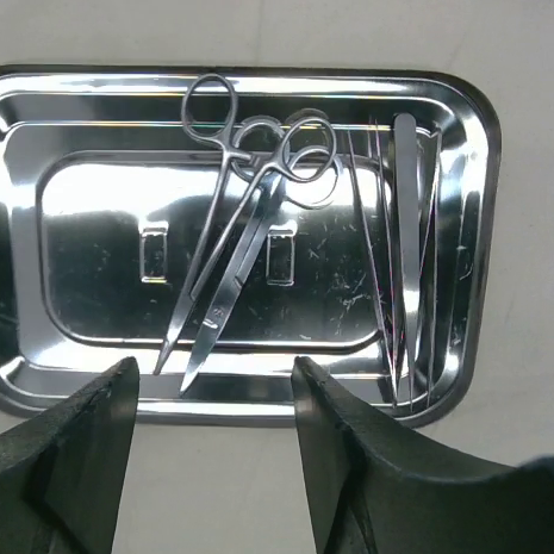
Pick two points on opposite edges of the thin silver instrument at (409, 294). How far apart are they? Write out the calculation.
Physical size ≈ 13.4 cm
Edges: (404, 113), (413, 399)
Apparent size = √((413 - 404)² + (399 - 113)²) = 286 px
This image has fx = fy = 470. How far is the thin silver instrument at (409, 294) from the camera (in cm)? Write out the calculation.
Depth = focal length × physical size / apparent size = 470 × 13.4 / 286 = 22.0 cm
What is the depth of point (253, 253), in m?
0.218
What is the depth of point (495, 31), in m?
0.198
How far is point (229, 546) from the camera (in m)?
0.250
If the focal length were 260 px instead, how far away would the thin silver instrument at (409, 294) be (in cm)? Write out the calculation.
Depth = focal length × physical size / apparent size = 260 × 13.4 / 286 = 12.2 cm
